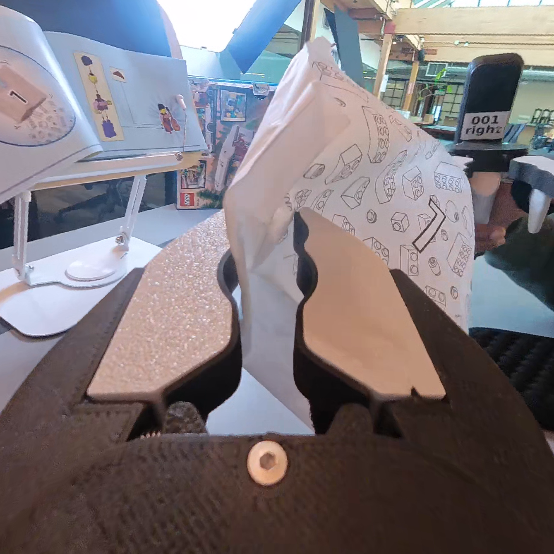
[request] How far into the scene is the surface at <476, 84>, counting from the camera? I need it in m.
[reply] 0.303
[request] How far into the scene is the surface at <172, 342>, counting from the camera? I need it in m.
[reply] 0.075
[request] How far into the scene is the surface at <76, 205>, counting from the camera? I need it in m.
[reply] 2.390
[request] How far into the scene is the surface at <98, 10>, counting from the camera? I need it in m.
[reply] 0.335
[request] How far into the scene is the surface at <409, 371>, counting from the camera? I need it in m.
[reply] 0.071
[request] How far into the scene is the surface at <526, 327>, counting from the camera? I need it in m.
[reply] 0.461
